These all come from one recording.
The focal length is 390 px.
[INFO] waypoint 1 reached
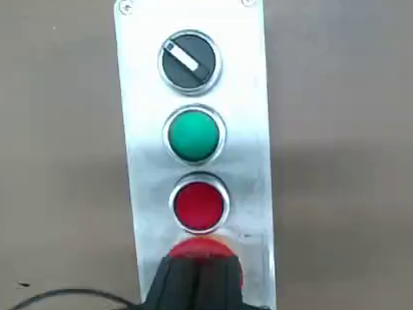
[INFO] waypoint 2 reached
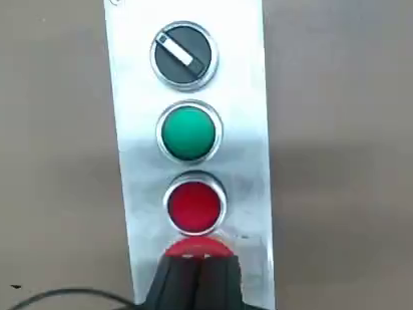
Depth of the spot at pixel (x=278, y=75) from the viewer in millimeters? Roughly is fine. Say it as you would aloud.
two hundred forty-one millimetres
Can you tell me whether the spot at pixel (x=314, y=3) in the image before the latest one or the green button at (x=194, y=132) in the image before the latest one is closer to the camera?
the green button at (x=194, y=132) in the image before the latest one
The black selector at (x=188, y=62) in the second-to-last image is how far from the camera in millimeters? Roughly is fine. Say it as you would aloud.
one hundred seventy-three millimetres
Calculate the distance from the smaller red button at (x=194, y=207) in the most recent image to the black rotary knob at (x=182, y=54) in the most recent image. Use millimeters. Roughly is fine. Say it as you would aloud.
sixty-seven millimetres
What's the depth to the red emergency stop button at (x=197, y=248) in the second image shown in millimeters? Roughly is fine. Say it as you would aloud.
one hundred seventy-four millimetres
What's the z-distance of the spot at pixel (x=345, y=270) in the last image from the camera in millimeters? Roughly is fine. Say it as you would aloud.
two hundred fifty-six millimetres
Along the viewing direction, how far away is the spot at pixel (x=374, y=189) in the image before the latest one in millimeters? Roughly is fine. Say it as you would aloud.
two hundred fifty-four millimetres
